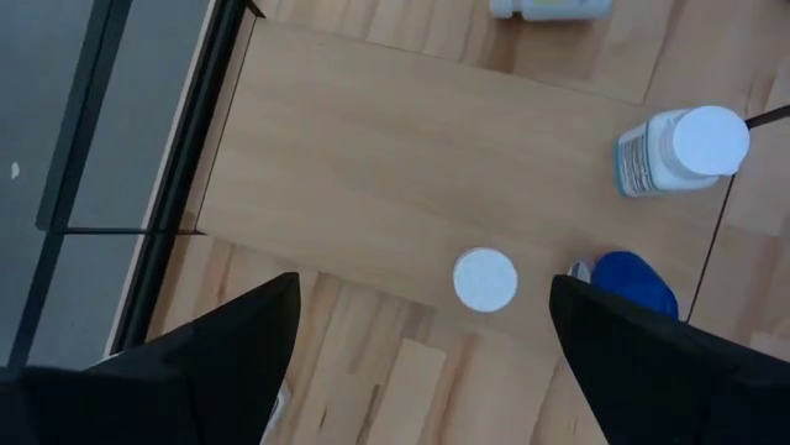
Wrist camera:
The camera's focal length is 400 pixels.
[request] To hold on to the white bottle located at (686, 147) with a single half-width crop, which side should I cut away, right or left?
[reply] Left.
[request] Suppose a straight sweep across the picture passes the white cap located at (484, 273) and then the white bottle located at (686, 147). Does it end on the right or left side?
[reply] Right.
